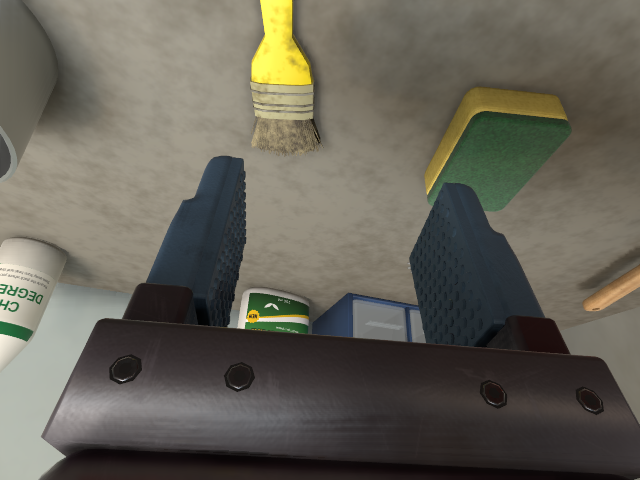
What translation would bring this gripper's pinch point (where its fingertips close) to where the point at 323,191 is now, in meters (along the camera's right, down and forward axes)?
(-0.002, -0.036, 0.219)

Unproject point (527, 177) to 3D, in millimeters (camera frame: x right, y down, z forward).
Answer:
(152, -46, 275)

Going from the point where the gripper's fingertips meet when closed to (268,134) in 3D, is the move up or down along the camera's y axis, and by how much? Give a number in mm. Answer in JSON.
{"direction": "up", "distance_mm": 68}

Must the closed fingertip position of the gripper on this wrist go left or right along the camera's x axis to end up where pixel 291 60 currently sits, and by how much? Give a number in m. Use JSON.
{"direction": "left", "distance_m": 0.023}

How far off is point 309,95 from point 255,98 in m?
0.036

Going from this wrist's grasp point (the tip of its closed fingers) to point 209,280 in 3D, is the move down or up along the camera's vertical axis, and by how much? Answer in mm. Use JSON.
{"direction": "down", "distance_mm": 18}

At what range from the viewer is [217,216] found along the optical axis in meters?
0.095

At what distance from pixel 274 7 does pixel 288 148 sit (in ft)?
0.333

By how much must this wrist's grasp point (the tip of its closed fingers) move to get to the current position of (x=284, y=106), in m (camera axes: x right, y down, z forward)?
(-0.030, -0.080, 0.120)

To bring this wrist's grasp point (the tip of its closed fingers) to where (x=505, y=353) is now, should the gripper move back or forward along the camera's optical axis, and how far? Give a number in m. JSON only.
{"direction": "back", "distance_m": 0.061}

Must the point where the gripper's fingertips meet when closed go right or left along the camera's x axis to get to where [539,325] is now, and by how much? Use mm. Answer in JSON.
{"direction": "right", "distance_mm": 43}

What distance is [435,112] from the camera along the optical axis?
0.875ft

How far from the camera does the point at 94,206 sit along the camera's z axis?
0.386 metres

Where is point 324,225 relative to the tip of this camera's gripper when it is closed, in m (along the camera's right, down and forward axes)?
(-0.001, -0.006, 0.270)

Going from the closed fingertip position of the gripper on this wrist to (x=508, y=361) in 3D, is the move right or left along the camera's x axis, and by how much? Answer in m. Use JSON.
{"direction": "right", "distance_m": 0.029}

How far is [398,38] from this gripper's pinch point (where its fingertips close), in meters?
0.148

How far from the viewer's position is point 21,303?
416 mm

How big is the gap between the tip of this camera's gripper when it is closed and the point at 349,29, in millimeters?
143

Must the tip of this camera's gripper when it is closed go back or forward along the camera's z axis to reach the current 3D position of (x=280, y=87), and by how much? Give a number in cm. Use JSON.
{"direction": "forward", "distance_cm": 10.8}

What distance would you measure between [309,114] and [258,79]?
0.134ft
